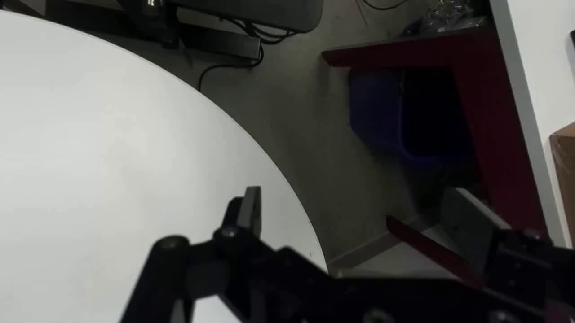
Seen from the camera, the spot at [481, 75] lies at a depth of 58.8cm.
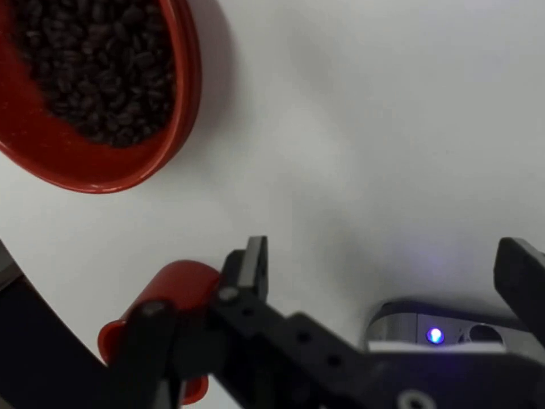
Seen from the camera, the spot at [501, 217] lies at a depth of 25.8cm.
